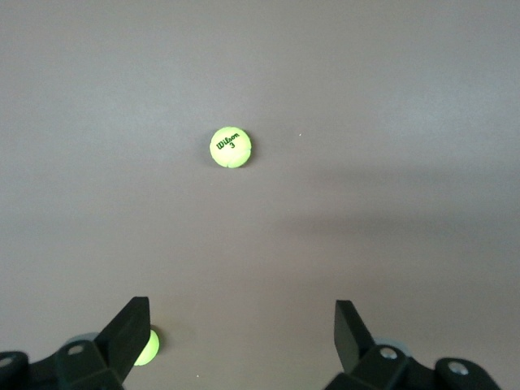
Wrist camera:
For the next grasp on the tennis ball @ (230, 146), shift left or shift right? left
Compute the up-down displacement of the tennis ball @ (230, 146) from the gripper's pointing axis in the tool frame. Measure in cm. up 11.4 cm
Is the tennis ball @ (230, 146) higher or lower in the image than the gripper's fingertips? higher
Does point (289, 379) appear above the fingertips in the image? no
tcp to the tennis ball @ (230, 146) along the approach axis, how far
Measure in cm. about 34.8 cm
